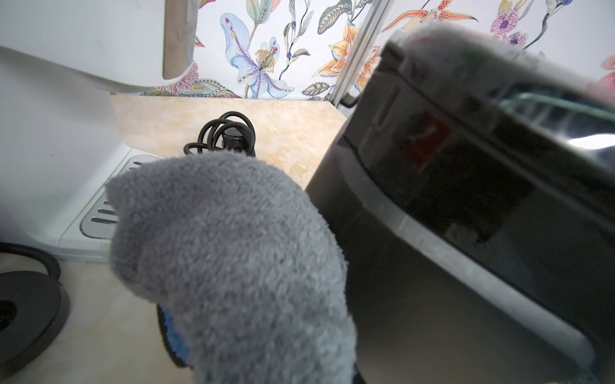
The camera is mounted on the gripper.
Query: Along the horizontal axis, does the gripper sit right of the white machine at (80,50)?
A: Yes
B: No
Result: A: Yes
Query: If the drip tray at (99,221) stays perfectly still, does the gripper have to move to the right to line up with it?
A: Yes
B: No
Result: B: No
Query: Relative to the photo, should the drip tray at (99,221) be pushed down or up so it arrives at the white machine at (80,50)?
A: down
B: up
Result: B: up
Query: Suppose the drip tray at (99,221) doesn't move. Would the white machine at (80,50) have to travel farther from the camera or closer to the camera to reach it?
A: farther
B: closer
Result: A: farther
